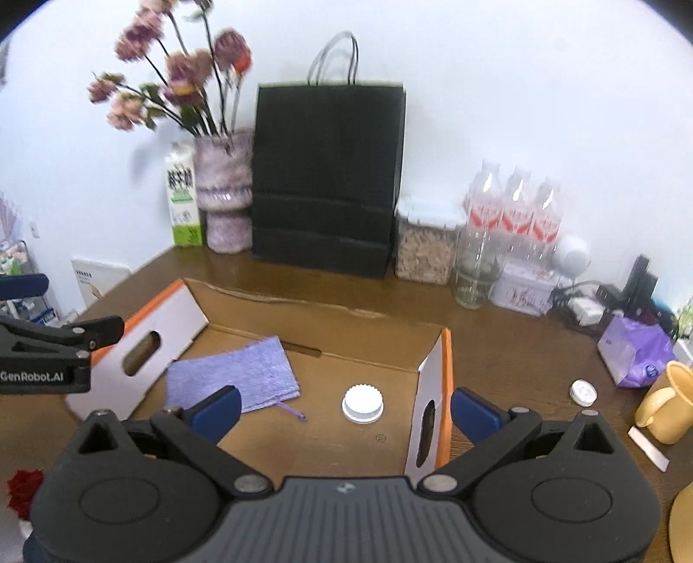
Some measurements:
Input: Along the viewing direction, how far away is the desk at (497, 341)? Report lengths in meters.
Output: 0.433 meters
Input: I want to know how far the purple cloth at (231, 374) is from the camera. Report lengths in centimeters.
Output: 33.9 centimeters
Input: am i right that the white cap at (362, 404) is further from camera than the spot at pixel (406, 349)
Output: no
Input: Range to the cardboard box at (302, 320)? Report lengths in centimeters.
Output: 37.1 centimeters
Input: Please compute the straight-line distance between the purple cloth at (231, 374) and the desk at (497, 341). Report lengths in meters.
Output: 0.361 meters
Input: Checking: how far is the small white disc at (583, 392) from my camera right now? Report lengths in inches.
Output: 13.2 inches
